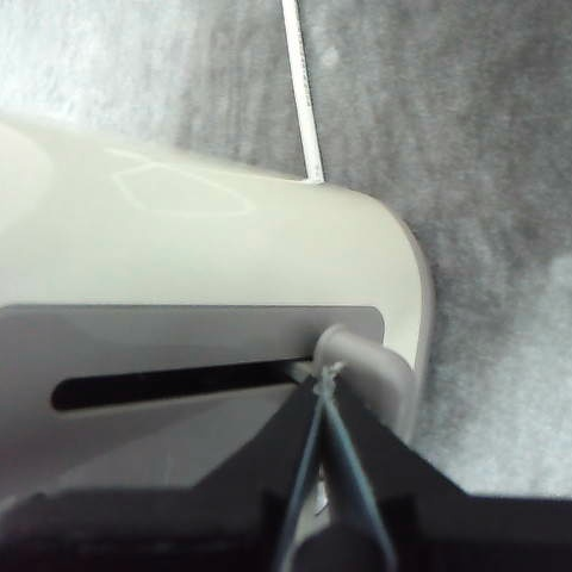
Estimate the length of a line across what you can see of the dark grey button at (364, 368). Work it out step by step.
True size ≈ 3.1 cm
Edges: (320, 335), (416, 408)
Size in pixels = √((416 - 320)² + (408 - 335)²) = 121 px
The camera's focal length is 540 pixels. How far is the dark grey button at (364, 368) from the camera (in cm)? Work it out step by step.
Depth = focal length × true size / size in pixels = 540 × 3.1 / 121 = 13.8 cm
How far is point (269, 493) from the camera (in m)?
0.072
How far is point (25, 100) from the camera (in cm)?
52.0
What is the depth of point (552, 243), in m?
0.172
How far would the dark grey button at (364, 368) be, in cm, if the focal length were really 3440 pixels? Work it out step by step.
Depth = focal length × true size / size in pixels = 3440 × 3.1 / 121 = 88.1 cm
